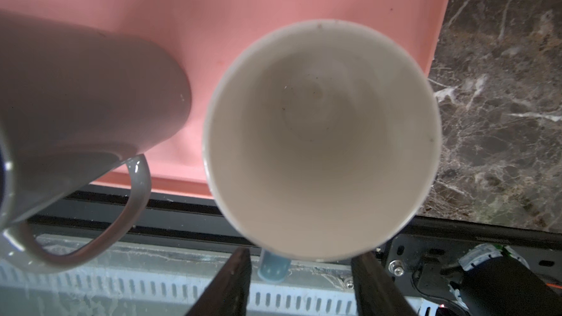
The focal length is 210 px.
Prompt: Is the pointing axis of your fingers within 50 mm of the grey mug near (x=96, y=96)?
1) Yes
2) No
Response: 2

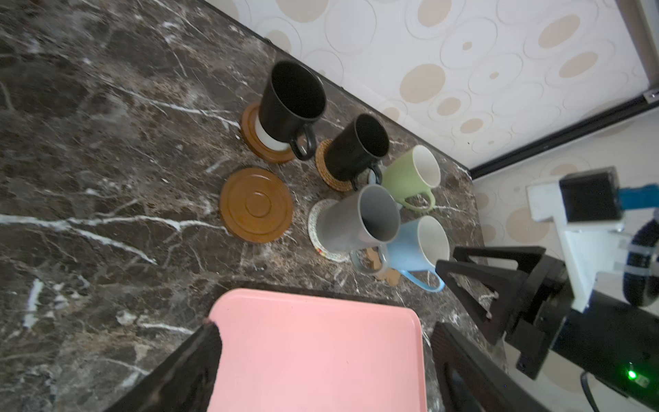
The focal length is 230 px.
Prompt: Is the pointing axis of your fingers within 8.4 mm of the handle near (x=310, y=150)?
1) Yes
2) No
Response: 2

